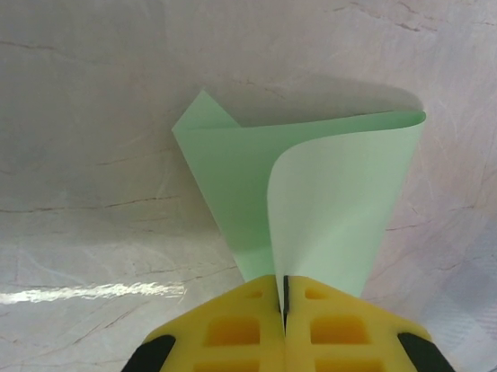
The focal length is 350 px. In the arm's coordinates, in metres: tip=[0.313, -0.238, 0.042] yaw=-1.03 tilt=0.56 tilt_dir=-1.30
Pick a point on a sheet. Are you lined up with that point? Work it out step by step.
Sheet: pixel (340, 188)
Spot straight below the gripper: (244, 238)
Gap right in the picture ≈ 0.036 m
Gap up in the picture ≈ 0.005 m
Picture right, in the arm's axes = (cos(yaw), sin(yaw)) = (cos(-1.03), sin(-1.03)) = (0.515, -0.857)
Picture up, in the arm's axes = (-sin(yaw), cos(yaw)) = (0.857, 0.515)
Move = gap right × picture right + gap up × picture up = 0.036 × (0.515, -0.857) + 0.005 × (0.857, 0.515) = (0.023, -0.028) m
New position = tip + move = (0.313, -0.238) + (0.023, -0.028) = (0.336, -0.266) m
Length of the move = √(0.023² + (-0.028)²) = 0.036 m
Lined up (within 0.02 m)? 0.036 ≥ 0.02, so no
